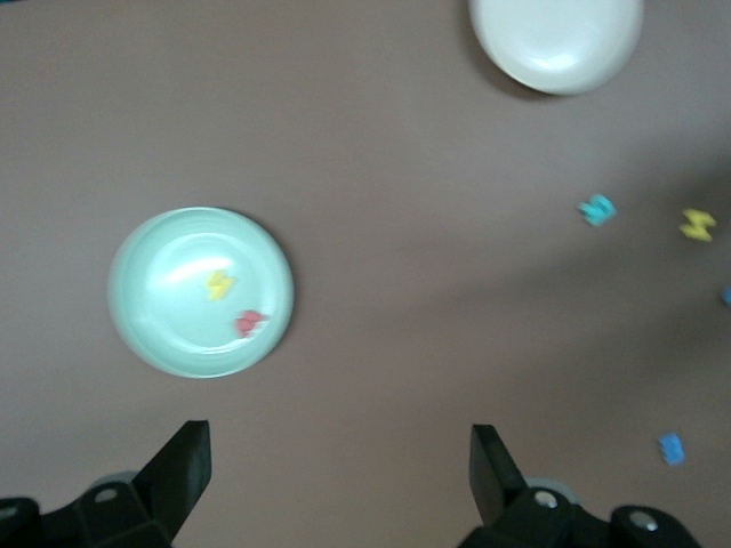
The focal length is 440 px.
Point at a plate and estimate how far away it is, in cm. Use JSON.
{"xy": [201, 288], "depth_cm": 52.7}
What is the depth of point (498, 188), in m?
0.55
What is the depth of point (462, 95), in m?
0.54
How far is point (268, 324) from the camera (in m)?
0.53
